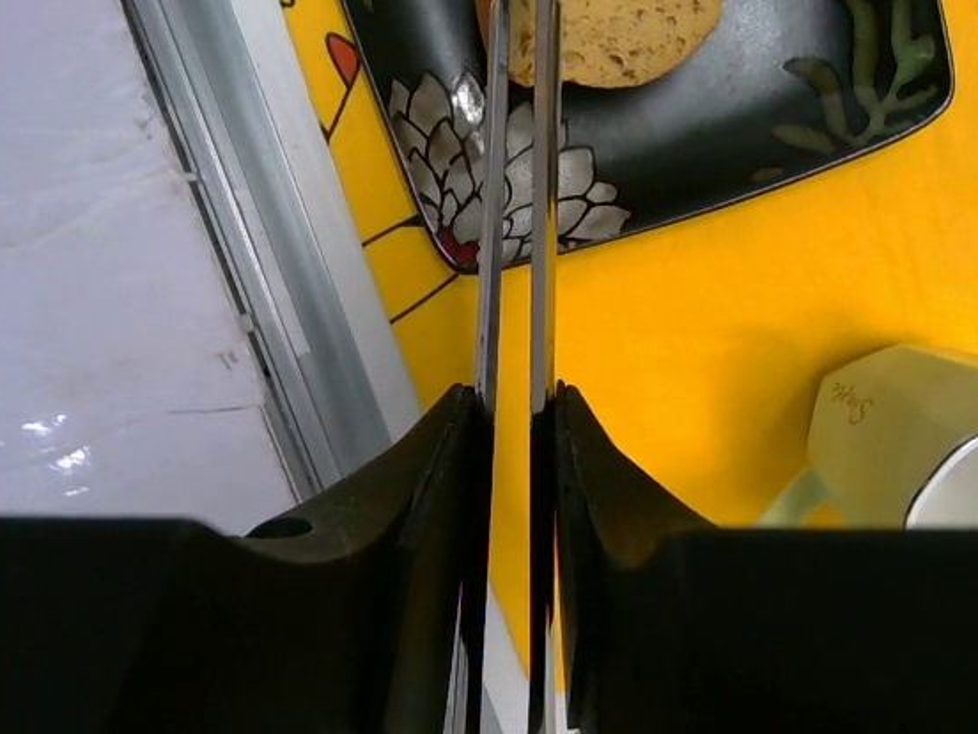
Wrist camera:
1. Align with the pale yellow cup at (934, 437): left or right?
From the hand's current position, the pale yellow cup at (934, 437) is to the right.
